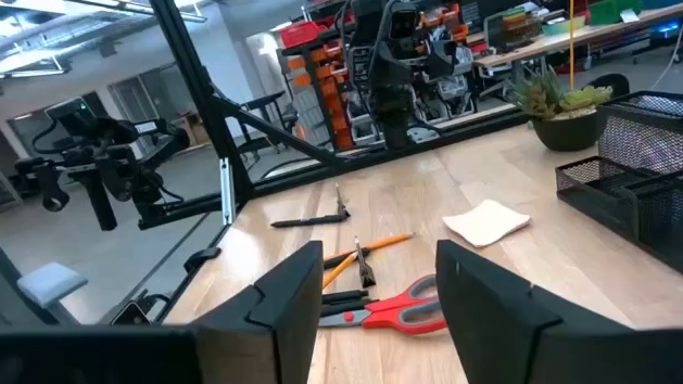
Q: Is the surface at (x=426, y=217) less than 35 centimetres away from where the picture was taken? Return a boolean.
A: false
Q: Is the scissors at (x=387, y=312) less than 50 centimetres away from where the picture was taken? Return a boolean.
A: true
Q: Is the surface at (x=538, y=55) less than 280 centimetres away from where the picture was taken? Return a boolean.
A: true
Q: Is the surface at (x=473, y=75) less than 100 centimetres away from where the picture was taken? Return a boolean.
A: false
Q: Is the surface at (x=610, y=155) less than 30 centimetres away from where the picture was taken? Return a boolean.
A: false
